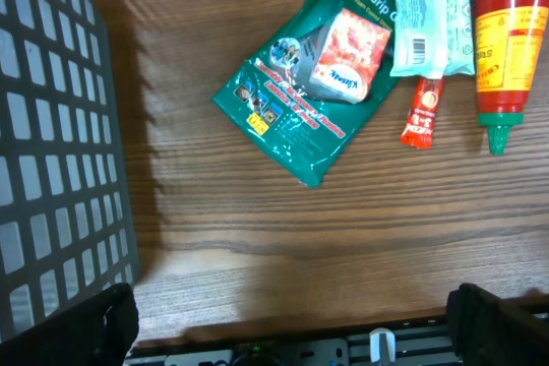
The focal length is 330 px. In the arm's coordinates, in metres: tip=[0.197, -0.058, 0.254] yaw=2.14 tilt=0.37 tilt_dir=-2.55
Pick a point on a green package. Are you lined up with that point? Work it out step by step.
Green package: at (303, 93)
Spot straight below the gripper: (297, 194)
Offset right in the image: about 0.005 m
Offset up in the image: about 0.104 m
Image right, in the arm's axes = (cos(yaw), sin(yaw)) = (cos(2.14), sin(2.14)) = (-0.539, 0.842)
Image up, in the arm's axes = (-sin(yaw), cos(yaw)) = (-0.842, -0.539)
Move = offset right * image right + offset up * image up = 0.005 * (-0.539, 0.842) + 0.104 * (-0.842, -0.539) = (-0.090, -0.052) m
New position = tip + move = (0.197, -0.058) + (-0.090, -0.052) = (0.107, -0.110) m
Length of the move = sqrt((-0.090)^2 + (-0.052)^2) = 0.104 m
Lined up (within 0.02 m)? 0.104 >= 0.02, so no
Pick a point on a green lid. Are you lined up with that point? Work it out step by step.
Green lid: at (497, 122)
Spot straight below the gripper: (297, 194)
Offset right in the image: about 0.197 m
Offset up in the image: about 0.077 m
Image right, in the arm's axes = (cos(yaw), sin(yaw)) = (cos(2.14), sin(2.14)) = (-0.539, 0.842)
Image up, in the arm's axes = (-sin(yaw), cos(yaw)) = (-0.842, -0.539)
Move = offset right * image right + offset up * image up = 0.197 * (-0.539, 0.842) + 0.077 * (-0.842, -0.539) = (-0.171, 0.124) m
New position = tip + move = (0.197, -0.058) + (-0.171, 0.124) = (0.026, 0.066) m
Length of the move = sqrt((-0.171)^2 + 0.124^2) = 0.211 m
Lined up (within 0.02 m)? 0.211 >= 0.02, so no
